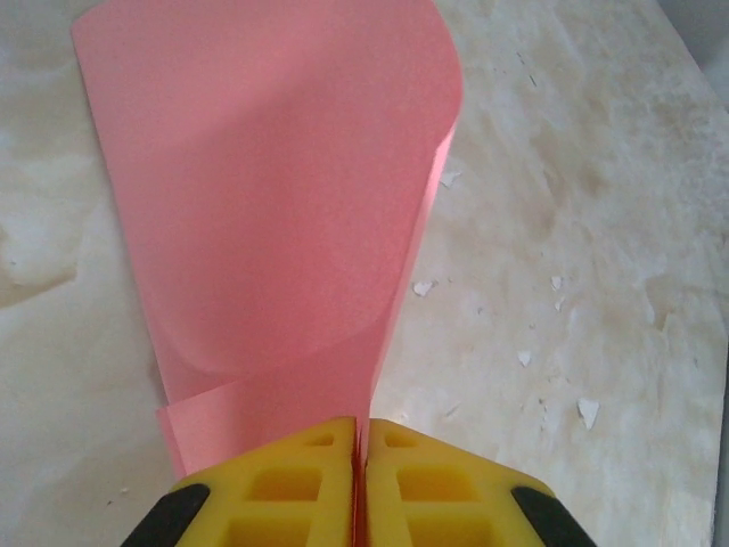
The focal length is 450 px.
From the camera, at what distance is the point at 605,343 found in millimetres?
211

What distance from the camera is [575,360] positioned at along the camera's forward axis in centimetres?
19.4

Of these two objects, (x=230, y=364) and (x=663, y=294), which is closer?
(x=230, y=364)

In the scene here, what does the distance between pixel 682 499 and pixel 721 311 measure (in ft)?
0.505

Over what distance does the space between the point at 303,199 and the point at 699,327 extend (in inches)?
10.79

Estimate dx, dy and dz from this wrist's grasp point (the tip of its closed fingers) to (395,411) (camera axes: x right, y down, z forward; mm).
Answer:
(11, 7, 43)

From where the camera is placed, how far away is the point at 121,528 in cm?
9.3

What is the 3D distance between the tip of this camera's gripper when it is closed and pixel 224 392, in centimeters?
3.7

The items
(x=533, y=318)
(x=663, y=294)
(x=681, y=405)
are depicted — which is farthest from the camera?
(x=663, y=294)

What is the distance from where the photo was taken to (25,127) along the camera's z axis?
10.5 centimetres

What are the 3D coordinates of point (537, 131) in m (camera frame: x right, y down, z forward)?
(0.095, -0.077, 0.235)

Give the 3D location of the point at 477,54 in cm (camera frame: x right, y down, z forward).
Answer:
(6.1, -11.3, 22.5)

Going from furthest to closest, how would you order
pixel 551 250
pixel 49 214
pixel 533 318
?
1. pixel 551 250
2. pixel 533 318
3. pixel 49 214

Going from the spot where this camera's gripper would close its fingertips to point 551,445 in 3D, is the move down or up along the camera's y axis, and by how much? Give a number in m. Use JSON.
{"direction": "down", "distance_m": 0.030}

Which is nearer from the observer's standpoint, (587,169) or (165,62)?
(165,62)

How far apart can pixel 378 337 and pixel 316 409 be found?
3.0 centimetres

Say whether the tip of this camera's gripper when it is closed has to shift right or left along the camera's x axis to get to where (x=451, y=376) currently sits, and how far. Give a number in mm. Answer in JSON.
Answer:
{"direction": "right", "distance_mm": 32}

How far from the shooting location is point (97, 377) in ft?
0.322

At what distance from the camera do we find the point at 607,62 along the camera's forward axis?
0.321 metres

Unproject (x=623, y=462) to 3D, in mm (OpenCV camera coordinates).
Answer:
(115, 80, 192)

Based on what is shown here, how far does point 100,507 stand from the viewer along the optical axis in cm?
9.2

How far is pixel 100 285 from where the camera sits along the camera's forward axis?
0.104 metres

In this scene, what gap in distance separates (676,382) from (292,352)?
0.738 feet

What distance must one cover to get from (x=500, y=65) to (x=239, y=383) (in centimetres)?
21.2

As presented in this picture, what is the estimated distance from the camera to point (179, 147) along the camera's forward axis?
0.119 meters

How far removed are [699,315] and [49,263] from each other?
338 mm

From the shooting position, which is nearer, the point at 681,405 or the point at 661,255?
the point at 681,405
